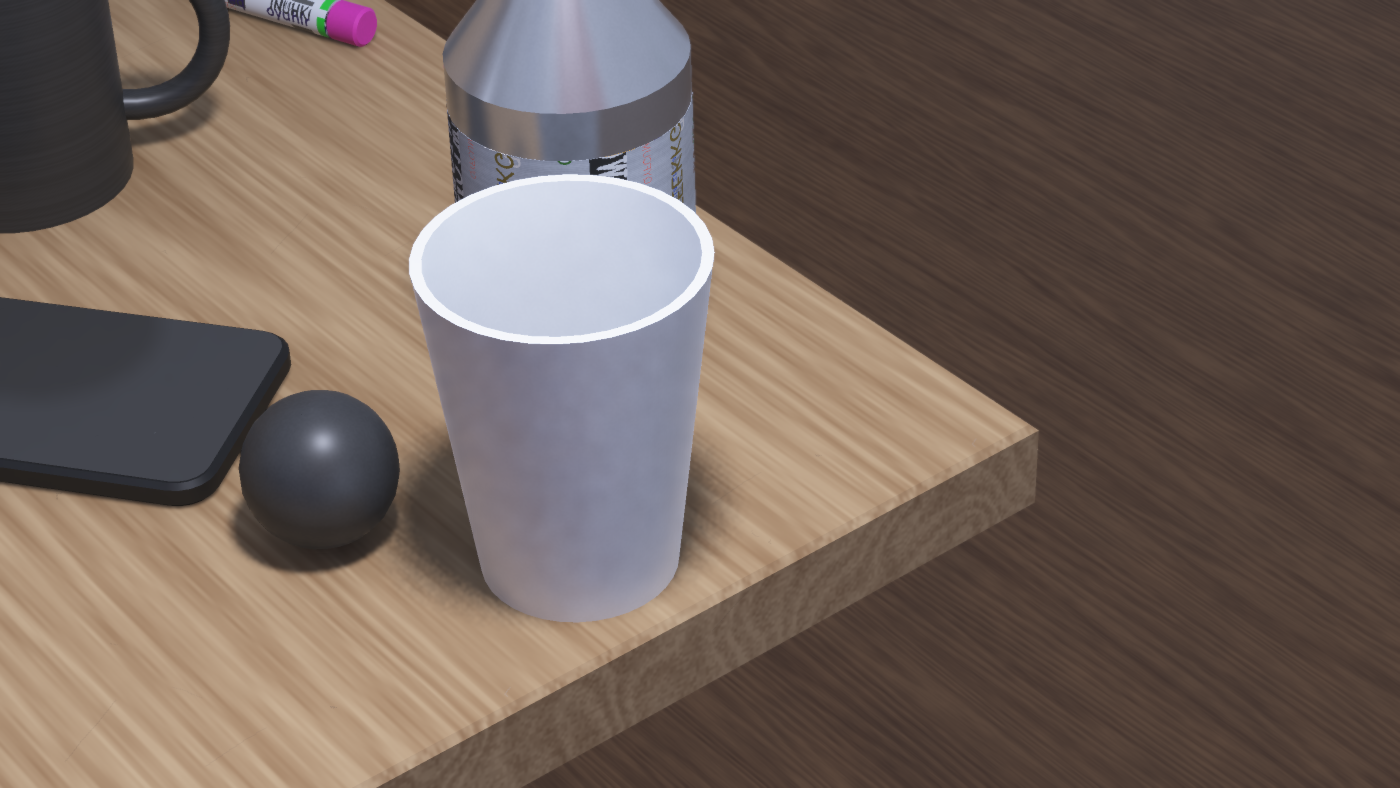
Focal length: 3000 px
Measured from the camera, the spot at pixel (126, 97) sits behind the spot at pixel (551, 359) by 24 cm.
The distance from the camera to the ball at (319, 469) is 78 cm.
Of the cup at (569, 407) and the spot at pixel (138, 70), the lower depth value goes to the cup at (569, 407).
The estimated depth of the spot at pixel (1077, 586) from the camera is 208 cm.
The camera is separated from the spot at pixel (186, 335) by 88 cm.
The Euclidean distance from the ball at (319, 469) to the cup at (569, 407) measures 9 cm.
